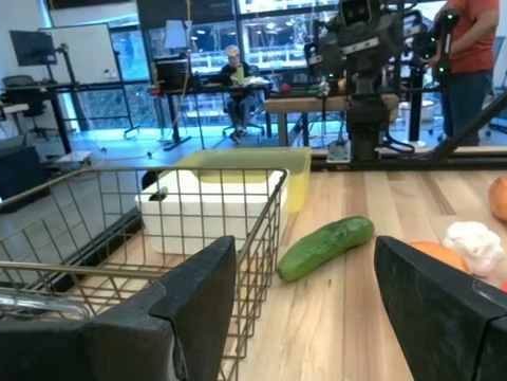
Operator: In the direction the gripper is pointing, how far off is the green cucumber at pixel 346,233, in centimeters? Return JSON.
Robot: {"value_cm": 29.1}
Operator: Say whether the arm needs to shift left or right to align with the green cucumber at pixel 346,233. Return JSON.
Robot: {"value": "right"}
